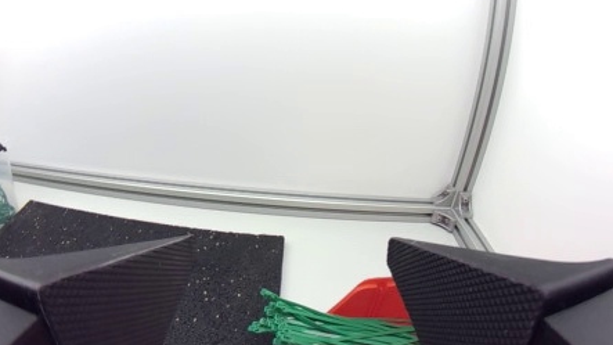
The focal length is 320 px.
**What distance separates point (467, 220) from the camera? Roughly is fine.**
0.59m.

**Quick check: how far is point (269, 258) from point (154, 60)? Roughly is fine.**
0.42m.

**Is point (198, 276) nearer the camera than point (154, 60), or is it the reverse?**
Point (198, 276).

